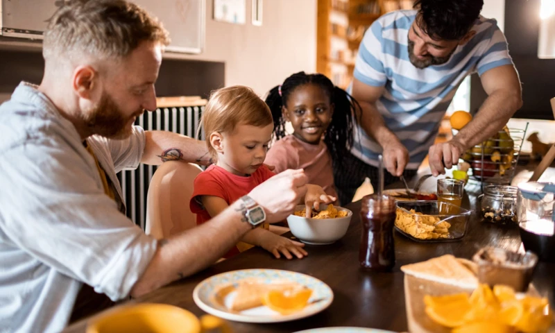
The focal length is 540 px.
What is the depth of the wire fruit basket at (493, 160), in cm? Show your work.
Endpoints: (459, 163), (527, 122)
Real size ≈ 32.3 cm
Apparent size = √((527 - 459)² + (163 - 122)²) = 79 px
Distance from the camera = focal length × real size / apparent size = 540 × 32.3 / 79 = 220.8 cm
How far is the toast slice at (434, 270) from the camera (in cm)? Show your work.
Endpoints: (400, 267), (478, 284)
Real size ≈ 14.5 cm
Apparent size = √((478 - 400)² + (284 - 267)²) = 80 px
Distance from the camera = focal length × real size / apparent size = 540 × 14.5 / 80 = 97.9 cm
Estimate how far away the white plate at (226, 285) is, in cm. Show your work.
Endpoints: (192, 295), (333, 295)
Real size ≈ 23.7 cm
Apparent size = 333 - 192 = 141 px
Distance from the camera = focal length × real size / apparent size = 540 × 23.7 / 141 = 90.8 cm
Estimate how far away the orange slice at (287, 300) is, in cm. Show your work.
Endpoints: (263, 299), (311, 295)
Real size ≈ 7.7 cm
Apparent size = √((311 - 263)² + (299 - 295)²) = 48 px
Distance from the camera = focal length × real size / apparent size = 540 × 7.7 / 48 = 86.6 cm
